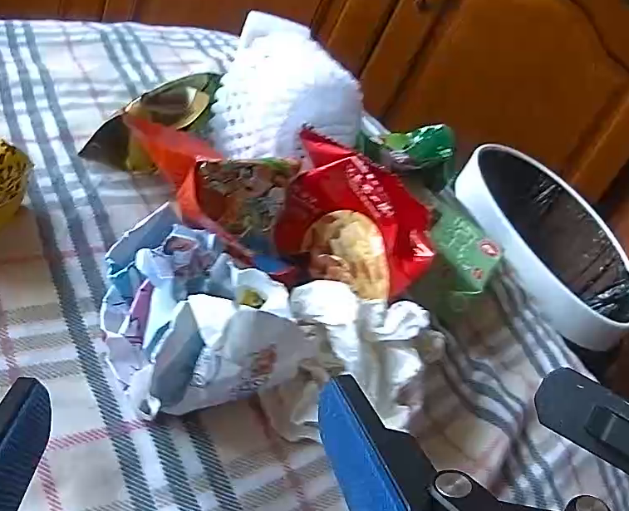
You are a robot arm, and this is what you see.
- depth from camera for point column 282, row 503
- 157mm
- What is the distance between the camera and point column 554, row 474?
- 222mm
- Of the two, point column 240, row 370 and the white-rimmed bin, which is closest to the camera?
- Point column 240, row 370
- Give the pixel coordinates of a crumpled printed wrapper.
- column 195, row 321
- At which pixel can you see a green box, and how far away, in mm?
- column 463, row 254, 262mm
